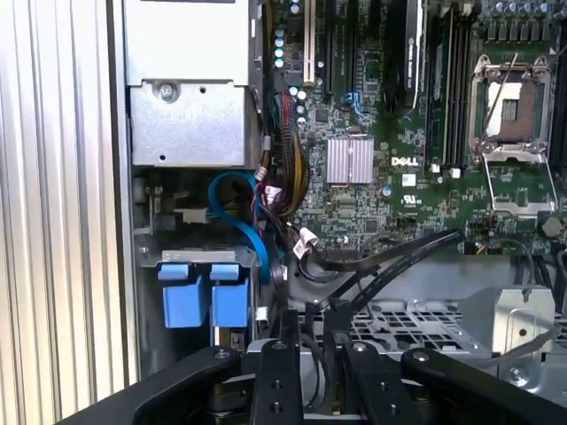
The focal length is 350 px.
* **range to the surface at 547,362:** 28 centimeters
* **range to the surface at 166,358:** 27 centimeters
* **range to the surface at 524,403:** 8 centimeters
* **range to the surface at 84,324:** 37 centimeters
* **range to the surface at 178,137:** 19 centimeters
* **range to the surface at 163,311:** 26 centimeters
